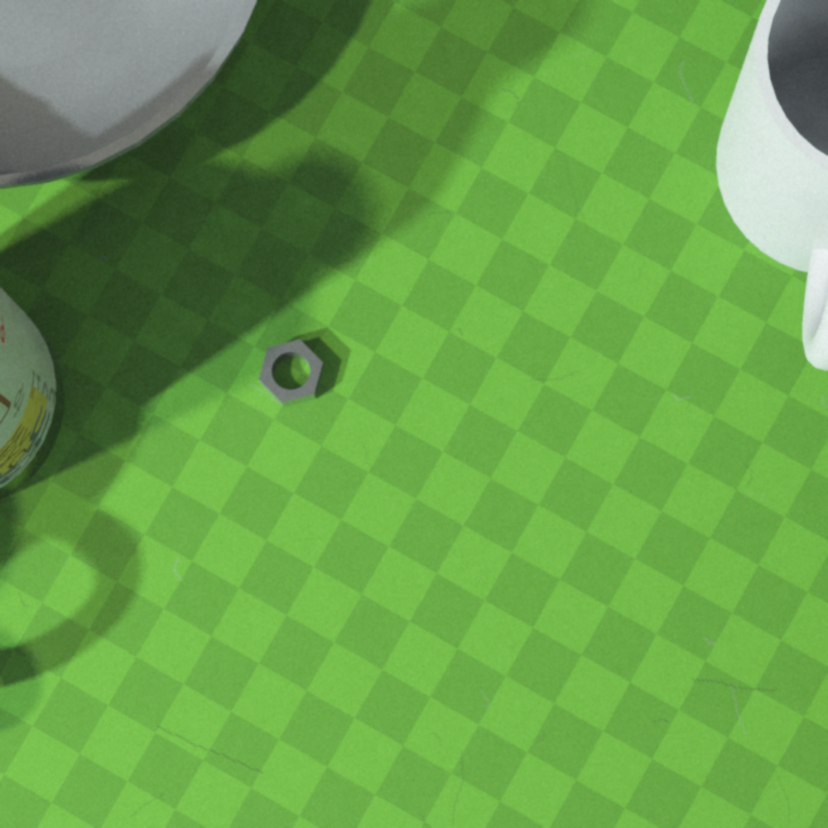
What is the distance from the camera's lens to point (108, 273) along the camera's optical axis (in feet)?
2.311

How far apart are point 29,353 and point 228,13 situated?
4.49 inches

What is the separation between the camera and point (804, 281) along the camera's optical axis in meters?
0.698

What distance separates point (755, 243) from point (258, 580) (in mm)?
169

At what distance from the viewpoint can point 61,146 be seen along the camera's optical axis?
0.690 m

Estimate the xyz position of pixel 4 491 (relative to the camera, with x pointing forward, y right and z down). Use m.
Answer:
(0.688, -0.114, 0.021)

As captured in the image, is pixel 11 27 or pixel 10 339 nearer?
pixel 10 339

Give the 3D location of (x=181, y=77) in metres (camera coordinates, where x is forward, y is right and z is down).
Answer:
(0.688, -0.064, -0.093)

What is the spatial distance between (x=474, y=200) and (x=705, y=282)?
0.228 feet

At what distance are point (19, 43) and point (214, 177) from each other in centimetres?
6.8

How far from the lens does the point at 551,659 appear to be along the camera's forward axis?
2.244ft

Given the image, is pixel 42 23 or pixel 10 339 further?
pixel 42 23

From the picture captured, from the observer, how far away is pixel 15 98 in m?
0.708

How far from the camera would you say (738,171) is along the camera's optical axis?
666mm

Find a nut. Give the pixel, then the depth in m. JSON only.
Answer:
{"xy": [284, 353], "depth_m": 0.692}

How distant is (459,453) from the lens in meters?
0.694

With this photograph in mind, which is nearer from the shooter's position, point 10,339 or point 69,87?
point 10,339

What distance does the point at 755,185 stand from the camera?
65.5cm
